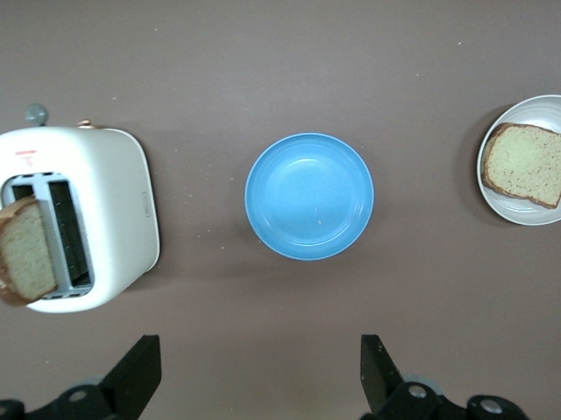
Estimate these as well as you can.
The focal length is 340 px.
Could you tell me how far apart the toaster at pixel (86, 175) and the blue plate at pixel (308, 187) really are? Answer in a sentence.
The actual distance between the toaster at pixel (86, 175) and the blue plate at pixel (308, 187) is close to 0.305 m.
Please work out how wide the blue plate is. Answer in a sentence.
The true width of the blue plate is 0.198 m.
